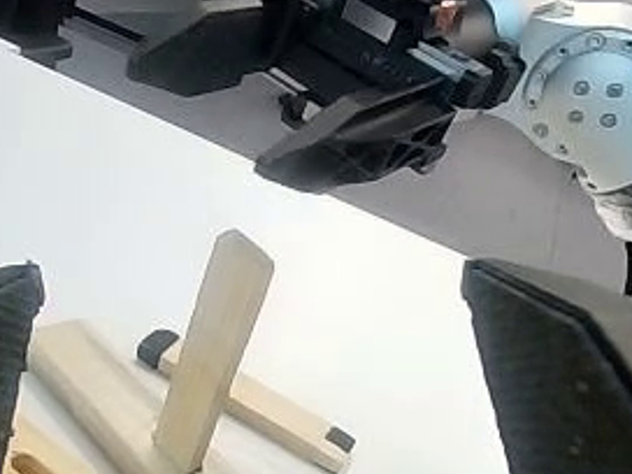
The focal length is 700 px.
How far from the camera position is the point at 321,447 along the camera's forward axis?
373 millimetres

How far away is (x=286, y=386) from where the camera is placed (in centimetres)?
42.7

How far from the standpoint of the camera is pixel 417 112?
0.24 metres

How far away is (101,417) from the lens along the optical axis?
0.32 m

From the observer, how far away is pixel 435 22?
0.807ft

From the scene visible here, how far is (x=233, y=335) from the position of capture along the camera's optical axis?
282mm

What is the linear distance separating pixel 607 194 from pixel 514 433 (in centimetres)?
26.0

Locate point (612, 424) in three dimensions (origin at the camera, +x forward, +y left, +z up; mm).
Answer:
(66, -26, -16)

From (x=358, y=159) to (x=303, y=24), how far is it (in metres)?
0.06

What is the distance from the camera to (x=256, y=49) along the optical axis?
0.795ft

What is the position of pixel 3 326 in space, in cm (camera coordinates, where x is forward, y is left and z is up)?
(8.2, 3.8, -1.1)

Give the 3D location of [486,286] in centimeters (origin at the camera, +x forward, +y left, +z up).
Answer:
(9.1, -2.1, -0.6)

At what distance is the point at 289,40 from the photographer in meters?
0.25

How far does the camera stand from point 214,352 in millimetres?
289
